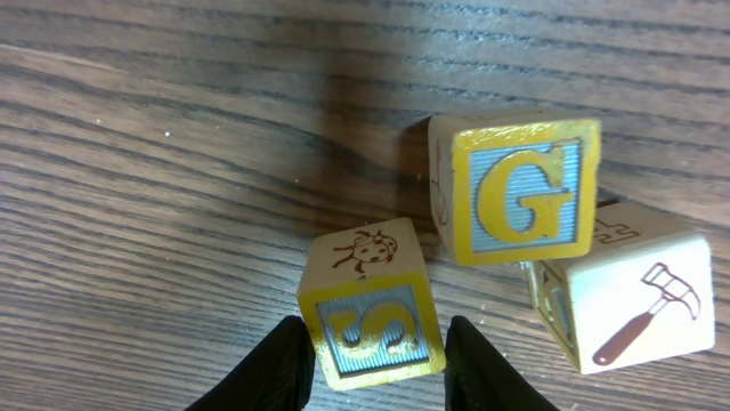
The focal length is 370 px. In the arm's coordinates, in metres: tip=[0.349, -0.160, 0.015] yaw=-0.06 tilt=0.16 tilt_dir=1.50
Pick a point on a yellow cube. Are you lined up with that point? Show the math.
Yellow cube: pixel (363, 295)
Where the gripper would land: (362, 337)
Offset right in the picture ≈ 0.001 m
Offset up in the picture ≈ 0.019 m
Picture right, in the arm's axes = (cos(yaw), sin(yaw)) = (cos(-0.06), sin(-0.06)) = (0.998, -0.060)
Picture up, in the arm's axes = (-sin(yaw), cos(yaw)) = (0.060, 0.998)
Move = offset right * picture right + offset up * picture up = 0.001 * (0.998, -0.060) + 0.019 * (0.060, 0.998) = (0.002, 0.019) m
Target = tip + move = (0.349, -0.160) + (0.002, 0.019) = (0.351, -0.141) m
Length of the move = sqrt(0.002^2 + 0.019^2) = 0.019 m
Lined up (within 0.02 m)? 0.019 < 0.02, so yes
